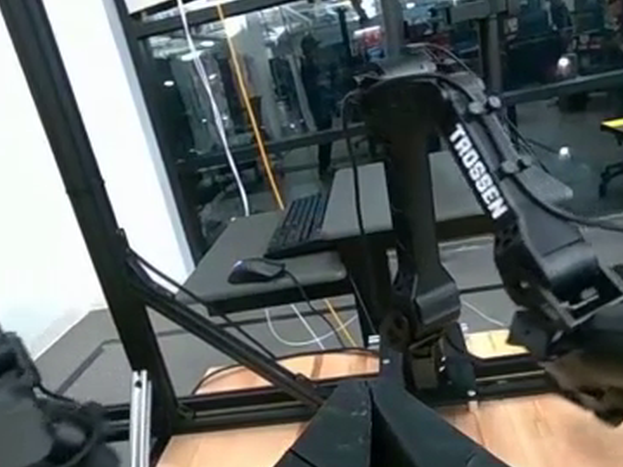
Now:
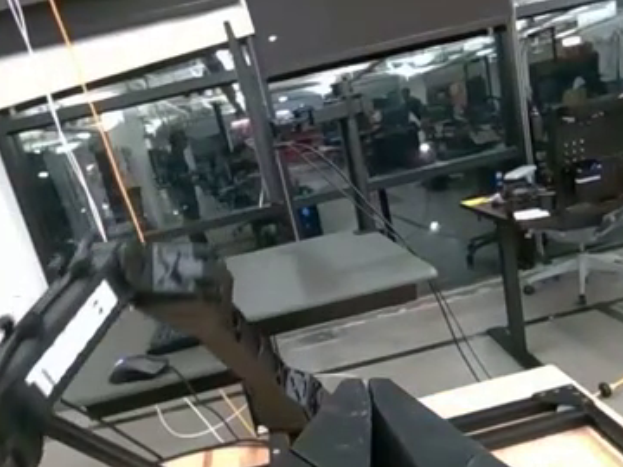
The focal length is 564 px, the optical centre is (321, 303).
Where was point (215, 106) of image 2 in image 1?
[339, 12]
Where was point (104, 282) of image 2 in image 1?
moved
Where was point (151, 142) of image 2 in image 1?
[272, 51]
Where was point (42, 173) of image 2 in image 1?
[168, 82]
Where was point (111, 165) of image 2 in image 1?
[235, 73]
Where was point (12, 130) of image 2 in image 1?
[143, 35]
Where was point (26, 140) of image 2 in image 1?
[155, 47]
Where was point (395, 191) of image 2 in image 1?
[525, 109]
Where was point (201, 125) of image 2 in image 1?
[323, 33]
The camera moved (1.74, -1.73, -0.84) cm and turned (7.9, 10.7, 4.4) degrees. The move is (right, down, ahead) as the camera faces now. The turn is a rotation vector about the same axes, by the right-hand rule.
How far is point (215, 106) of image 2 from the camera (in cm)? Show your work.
In image 1: (339, 12)
Lens distortion: small
Corrected for the turn = (339, 12) rotated by (-7.9, -10.7, -4.4) degrees = (216, 105)
Parallax in x = 216 - 215 = 1 px, too small to triangulate
Depth by eye ≈ 356.9 cm
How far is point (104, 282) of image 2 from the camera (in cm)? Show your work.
In image 1: it moved, so can't triangulate
Depth by eye ≈ 38.5 cm
